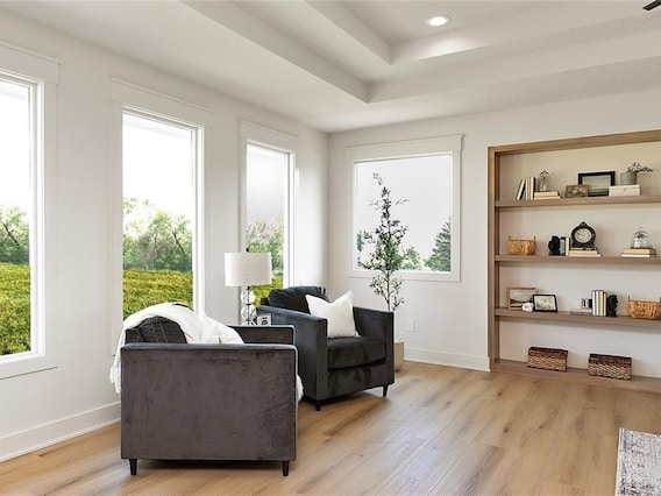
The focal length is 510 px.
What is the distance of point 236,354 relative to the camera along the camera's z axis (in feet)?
8.46

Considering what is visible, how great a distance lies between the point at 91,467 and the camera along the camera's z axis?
2.70m

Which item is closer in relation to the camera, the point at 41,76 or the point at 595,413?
the point at 41,76

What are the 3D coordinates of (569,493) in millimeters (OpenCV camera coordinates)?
(1157, 1186, 2484)

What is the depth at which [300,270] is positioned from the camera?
5.32 metres

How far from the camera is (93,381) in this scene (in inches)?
128

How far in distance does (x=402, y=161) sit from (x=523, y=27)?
81.8 inches

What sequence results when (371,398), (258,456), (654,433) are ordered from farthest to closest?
(371,398)
(654,433)
(258,456)

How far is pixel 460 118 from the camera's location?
16.4ft

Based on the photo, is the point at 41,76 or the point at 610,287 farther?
the point at 610,287

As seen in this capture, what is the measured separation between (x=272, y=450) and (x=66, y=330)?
1522 millimetres

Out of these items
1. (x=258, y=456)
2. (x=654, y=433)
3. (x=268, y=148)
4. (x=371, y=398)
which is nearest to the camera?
(x=258, y=456)

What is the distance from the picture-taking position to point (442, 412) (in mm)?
3665

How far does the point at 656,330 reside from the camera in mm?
4364

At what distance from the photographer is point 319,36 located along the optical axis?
350 cm

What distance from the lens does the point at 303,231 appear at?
5.36 m

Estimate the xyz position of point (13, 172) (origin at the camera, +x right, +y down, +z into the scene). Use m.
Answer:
(-1.88, -0.44, 2.94)

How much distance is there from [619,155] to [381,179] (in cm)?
224

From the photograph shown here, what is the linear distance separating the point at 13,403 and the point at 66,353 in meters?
0.39

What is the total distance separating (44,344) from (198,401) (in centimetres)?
113

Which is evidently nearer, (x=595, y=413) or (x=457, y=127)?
(x=595, y=413)

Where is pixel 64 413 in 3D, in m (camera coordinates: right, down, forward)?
(-1.65, 1.03, 3.09)

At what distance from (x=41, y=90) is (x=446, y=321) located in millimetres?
3981
